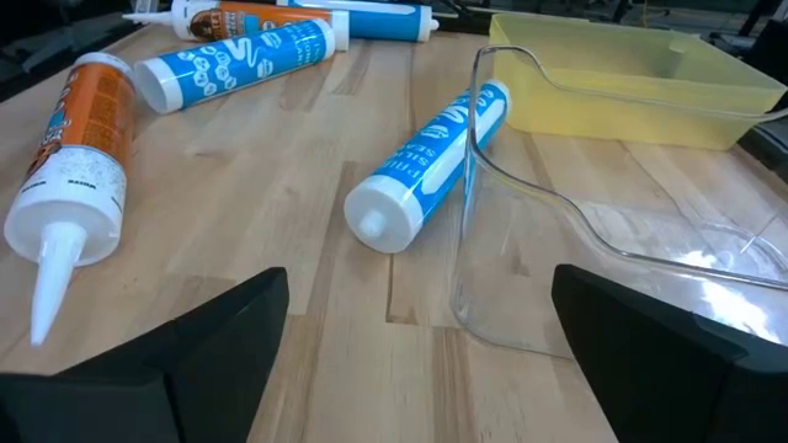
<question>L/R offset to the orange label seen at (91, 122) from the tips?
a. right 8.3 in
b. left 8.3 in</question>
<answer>b</answer>
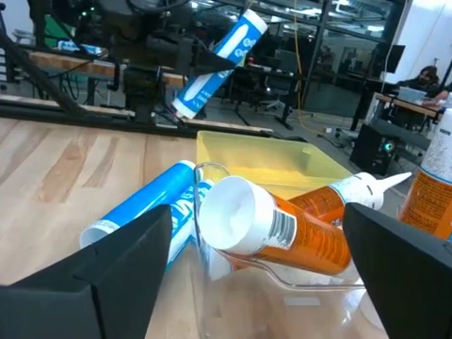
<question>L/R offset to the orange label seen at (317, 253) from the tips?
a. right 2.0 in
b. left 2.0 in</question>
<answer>a</answer>
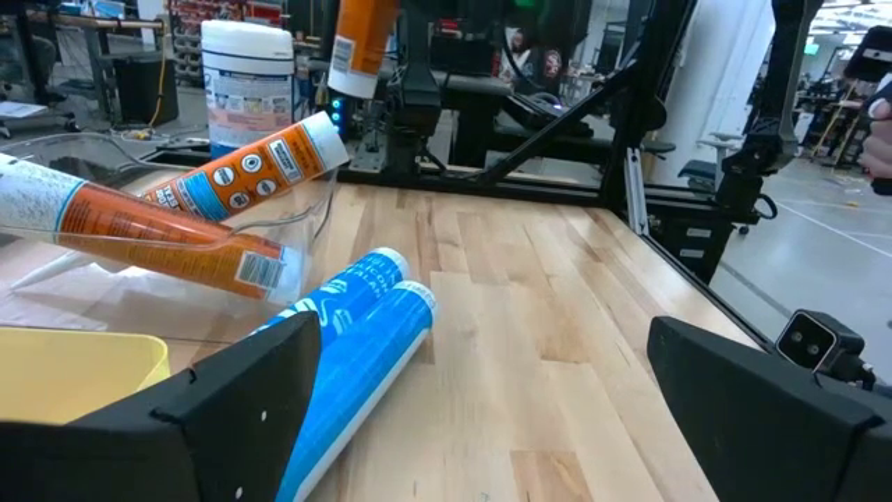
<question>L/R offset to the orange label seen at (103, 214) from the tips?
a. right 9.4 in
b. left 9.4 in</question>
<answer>b</answer>
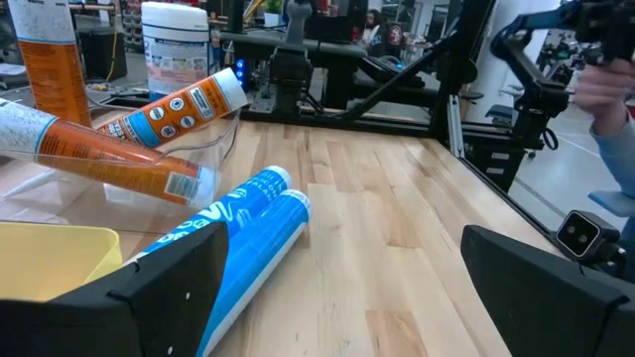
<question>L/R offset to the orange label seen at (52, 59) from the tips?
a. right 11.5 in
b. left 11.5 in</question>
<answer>b</answer>
